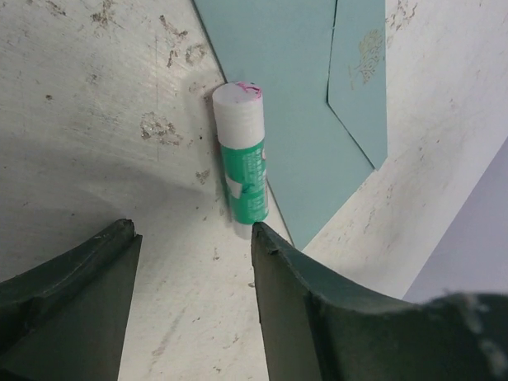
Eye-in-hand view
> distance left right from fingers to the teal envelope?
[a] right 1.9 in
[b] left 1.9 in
[a] right 1.9 in
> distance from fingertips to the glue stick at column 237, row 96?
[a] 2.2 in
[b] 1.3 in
[a] 2.2 in
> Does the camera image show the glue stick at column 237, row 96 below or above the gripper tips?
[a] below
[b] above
[b] above
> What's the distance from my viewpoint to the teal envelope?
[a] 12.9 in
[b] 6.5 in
[b] 6.5 in
